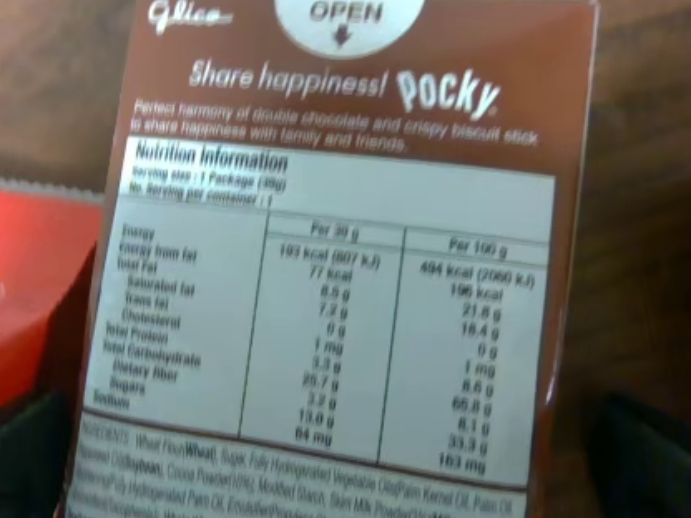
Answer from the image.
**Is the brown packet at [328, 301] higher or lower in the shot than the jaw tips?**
The brown packet at [328, 301] is higher in the shot.

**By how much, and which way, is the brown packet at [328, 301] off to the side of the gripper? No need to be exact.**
Just about 1 mm right.

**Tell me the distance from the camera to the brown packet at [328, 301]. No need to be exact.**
Around 76 mm.

